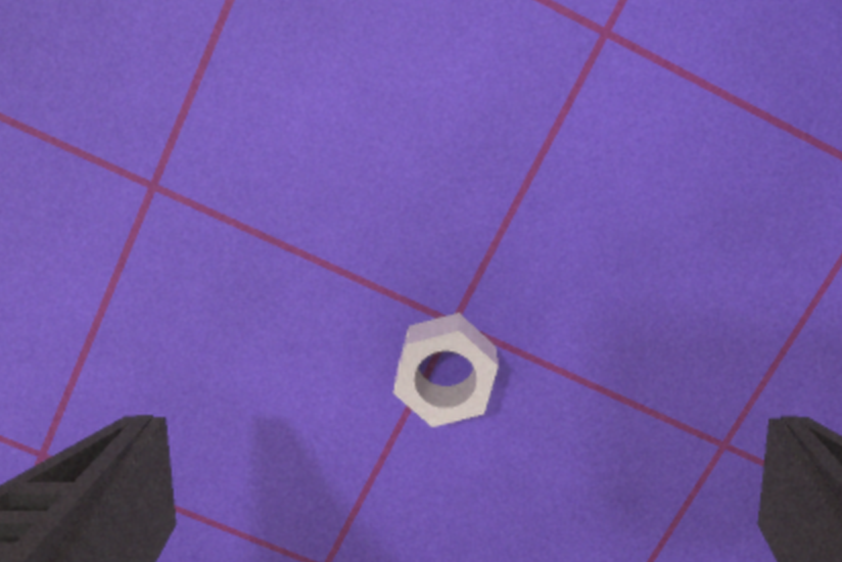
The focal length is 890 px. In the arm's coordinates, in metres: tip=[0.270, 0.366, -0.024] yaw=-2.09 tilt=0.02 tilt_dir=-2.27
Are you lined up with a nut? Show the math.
Nut: at (446, 397)
Spot straight below the gripper: (466, 375)
Offset right in the picture ≈ -0.003 m
Offset up in the picture ≈ -0.002 m
Picture right, in the arm's axes = (cos(yaw), sin(yaw)) = (cos(-2.09), sin(-2.09)) = (-0.496, -0.868)
Picture up, in the arm's axes = (-sin(yaw), cos(yaw)) = (0.868, -0.496)
Move = offset right × picture right + offset up × picture up = -0.003 × (-0.496, -0.868) + (-0.002) × (0.868, -0.496) = (0.000, 0.004) m
Goal = tip + move = (0.270, 0.366) + (0.000, 0.004) = (0.270, 0.370) m
Length of the move = √(0.000² + 0.004²) = 0.004 m
Lined up (within 0.02 m)? 0.004 < 0.02, so yes
